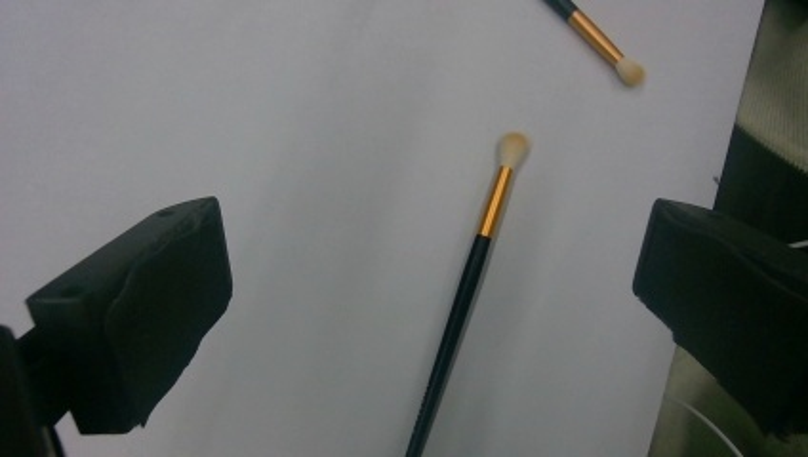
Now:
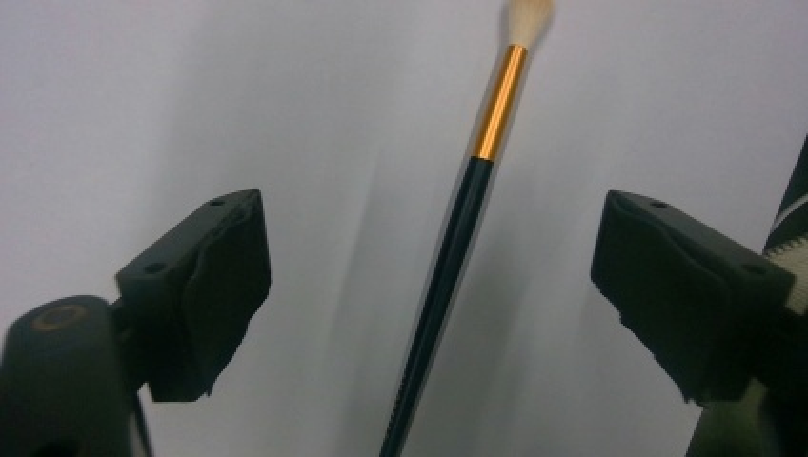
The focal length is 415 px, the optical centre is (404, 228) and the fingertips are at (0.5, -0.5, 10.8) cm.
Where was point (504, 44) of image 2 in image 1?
[497, 165]
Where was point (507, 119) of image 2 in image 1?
[500, 211]
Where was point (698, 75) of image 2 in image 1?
[630, 188]
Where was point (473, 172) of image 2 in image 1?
[477, 244]
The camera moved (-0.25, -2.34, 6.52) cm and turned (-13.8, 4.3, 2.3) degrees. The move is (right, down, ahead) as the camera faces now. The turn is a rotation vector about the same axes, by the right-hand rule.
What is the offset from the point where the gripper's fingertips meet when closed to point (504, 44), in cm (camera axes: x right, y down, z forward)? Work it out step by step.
In image 1: (497, 165)
Lens distortion: small
Without the rotation = (497, 165) rotated by (13.8, -4.3, -2.3) degrees = (465, 55)
Disparity in x = 465 - 504 = -39 px
Pixels from centre = 465 - 404 = 61 px
Depth = (focal length * move right - pixels from centre * move ahead) / disparity = (415 * (-0.25) - 61 * 6.52) / (-39) = (-103.75 - 397.72) / (-39) = -501.47 / (-39) = 12.9 cm
Right of the camera = (x - centre x) * depth / focal length = (504 - 404) * 12.9 / 415 = 3.1 cm
Down from the camera = (y - centre y) * depth / focal length = (44 - 228) * 12.9 / 415 = -5.7 cm
Offset = (right, down, depth) - fingertips = (3.1, -5.7, 12.9) - (0.5, -0.5, 10.8) = (2.6, -5.2, 2.1) cm
Would closing now pinch that exact spot? no
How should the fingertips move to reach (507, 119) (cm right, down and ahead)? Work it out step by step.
In image 1: (500, 211)
Lens distortion: small
Without the rotation = (500, 211) rotated by (13.8, -4.3, -2.3) degrees = (468, 105)
Disparity in x = 468 - 507 = -39 px
Pixels from centre = 468 - 404 = 64 px
Depth = (focal length * move right - pixels from centre * move ahead) / disparity = (415 * (-0.25) - 64 * 6.52) / (-39) = (-103.75 - 417.28) / (-39) = -521.03 / (-39) = 13.4 cm
Right of the camera = (x - centre x) * depth / focal length = (507 - 404) * 13.4 / 415 = 3.3 cm
Down from the camera = (y - centre y) * depth / focal length = (119 - 228) * 13.4 / 415 = -3.5 cm
Offset = (right, down, depth) - fingertips = (3.3, -3.5, 13.4) - (0.5, -0.5, 10.8) = (2.8, -3.0, 2.6) cm
Would closing now pinch that exact spot? no
